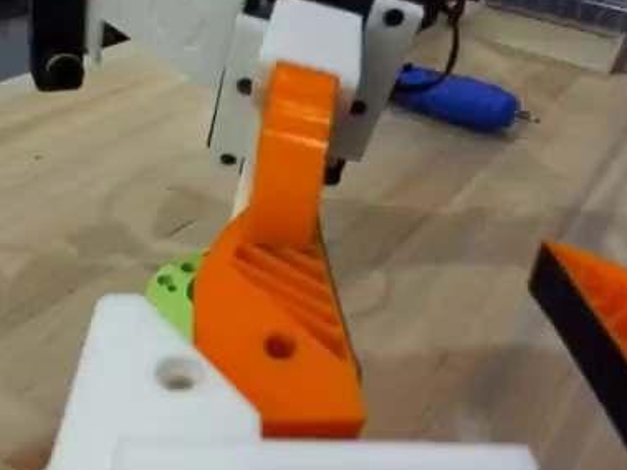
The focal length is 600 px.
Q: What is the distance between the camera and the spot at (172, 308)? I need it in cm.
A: That's 36.1 cm.
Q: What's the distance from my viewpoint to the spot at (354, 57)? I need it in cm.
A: Looks like 17.5 cm.
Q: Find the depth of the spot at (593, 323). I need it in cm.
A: Around 15.1 cm.
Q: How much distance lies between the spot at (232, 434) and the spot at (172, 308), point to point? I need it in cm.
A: I get 27.7 cm.
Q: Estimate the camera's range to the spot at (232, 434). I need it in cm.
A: The spot at (232, 434) sits about 9.3 cm away.
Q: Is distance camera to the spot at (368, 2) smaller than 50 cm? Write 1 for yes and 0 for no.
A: 1
